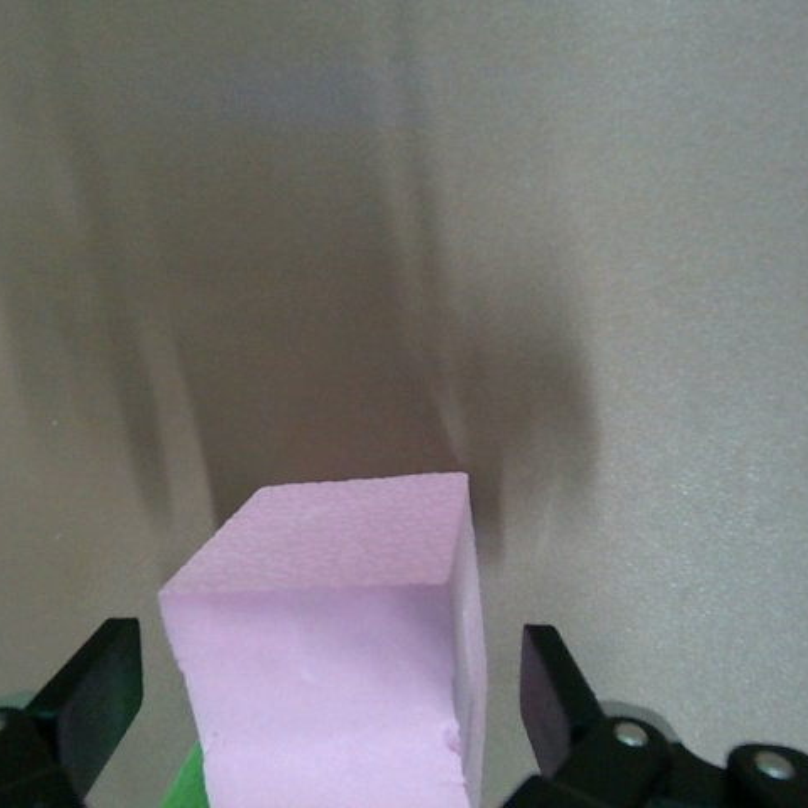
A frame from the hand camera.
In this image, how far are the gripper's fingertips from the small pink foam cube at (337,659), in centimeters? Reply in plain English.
Distance from the fingertips to the small pink foam cube at (337,659): 4.6 centimeters.
